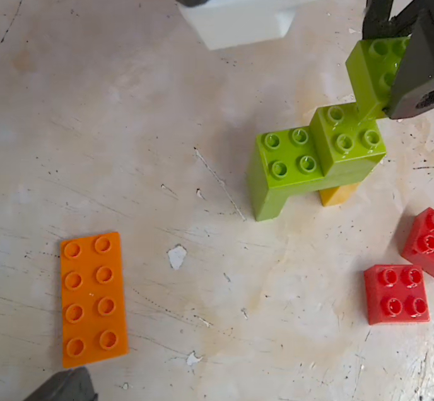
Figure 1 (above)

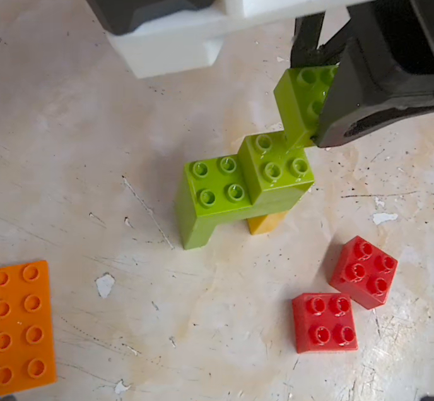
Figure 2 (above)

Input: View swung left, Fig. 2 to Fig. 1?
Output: yes
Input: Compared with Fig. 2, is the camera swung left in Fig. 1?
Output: yes
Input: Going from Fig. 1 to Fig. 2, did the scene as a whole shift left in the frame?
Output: yes
